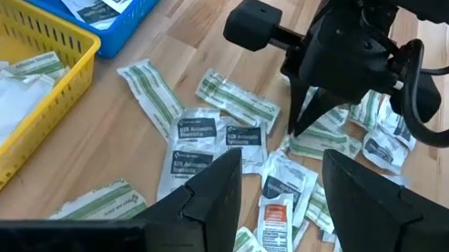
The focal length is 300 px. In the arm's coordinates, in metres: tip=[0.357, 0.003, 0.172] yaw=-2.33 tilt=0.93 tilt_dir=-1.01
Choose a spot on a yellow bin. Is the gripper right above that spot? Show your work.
Yellow bin: pixel (13, 31)
Going straight down, the gripper lands at: (208, 236)
Offset right in the image ≈ -0.186 m
Offset up in the image ≈ 0.153 m
Image right, in the arm's axes = (cos(yaw), sin(yaw)) = (cos(-2.33), sin(-2.33)) = (-0.688, -0.725)
Image up, in the arm's axes = (-sin(yaw), cos(yaw)) = (0.725, -0.688)
Move = offset right * image right + offset up * image up = -0.186 * (-0.688, -0.725) + 0.153 * (0.725, -0.688) = (0.239, 0.030) m
Target = tip + move = (0.357, 0.003) + (0.239, 0.030) = (0.596, 0.033) m
Length of the move = sqrt(0.239^2 + 0.030^2) = 0.241 m
Lined up (within 0.02 m)? 0.241 >= 0.02, so no
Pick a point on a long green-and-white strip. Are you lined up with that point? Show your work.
Long green-and-white strip: pixel (160, 105)
Going straight down, the gripper lands at: (208, 236)
Offset right in the image ≈ -0.055 m
Offset up in the image ≈ 0.112 m
Image right, in the arm's axes = (cos(yaw), sin(yaw)) = (cos(-2.33), sin(-2.33)) = (-0.688, -0.725)
Image up, in the arm's axes = (-sin(yaw), cos(yaw)) = (0.725, -0.688)
Move = offset right * image right + offset up * image up = -0.055 * (-0.688, -0.725) + 0.112 * (0.725, -0.688) = (0.119, -0.037) m
Target = tip + move = (0.357, 0.003) + (0.119, -0.037) = (0.476, -0.034) m
Length of the move = sqrt(0.119^2 + (-0.037)^2) = 0.125 m
Lined up (within 0.02 m)? 0.125 >= 0.02, so no
